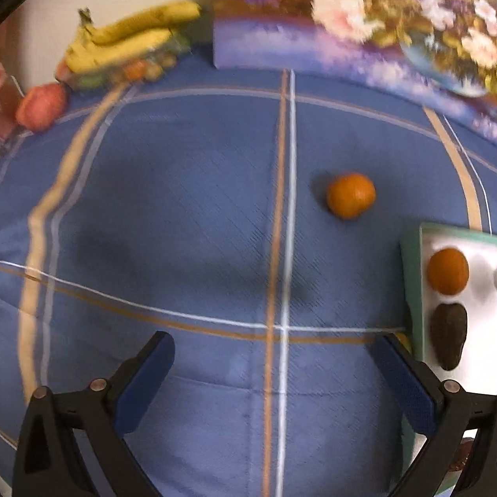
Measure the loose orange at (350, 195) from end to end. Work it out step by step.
Actual size ≈ 3.1 cm
Opposite edges: (334, 179), (365, 211)
Apparent size = √((365 - 334)² + (211 - 179)²) = 45 px
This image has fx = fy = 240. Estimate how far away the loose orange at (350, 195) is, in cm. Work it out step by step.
Depth = focal length × actual size / apparent size = 240 × 3.1 / 45 = 16.5 cm
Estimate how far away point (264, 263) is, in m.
0.162
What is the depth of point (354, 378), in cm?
14.6
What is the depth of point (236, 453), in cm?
12.5
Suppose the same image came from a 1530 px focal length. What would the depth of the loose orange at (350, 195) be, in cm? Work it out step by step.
Depth = focal length × actual size / apparent size = 1530 × 3.1 / 45 = 105.4 cm
